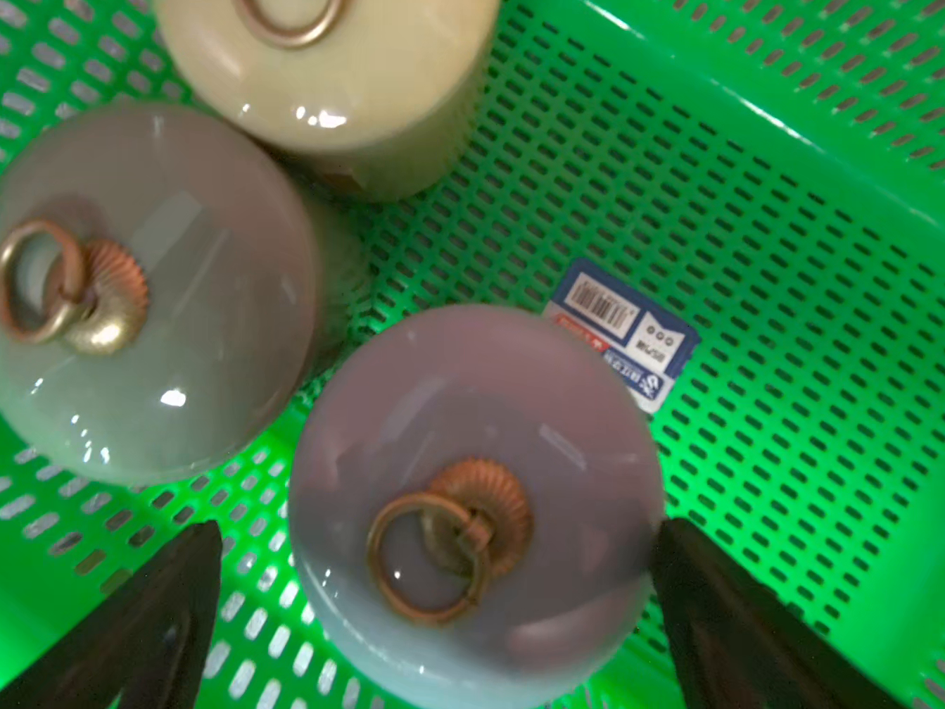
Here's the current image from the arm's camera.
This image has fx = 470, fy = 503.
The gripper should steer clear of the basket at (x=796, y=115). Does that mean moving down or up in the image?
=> down
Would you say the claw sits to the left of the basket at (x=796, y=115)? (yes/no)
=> Yes
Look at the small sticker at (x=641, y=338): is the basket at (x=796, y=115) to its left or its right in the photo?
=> right
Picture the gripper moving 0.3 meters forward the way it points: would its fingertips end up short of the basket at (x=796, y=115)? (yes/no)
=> No
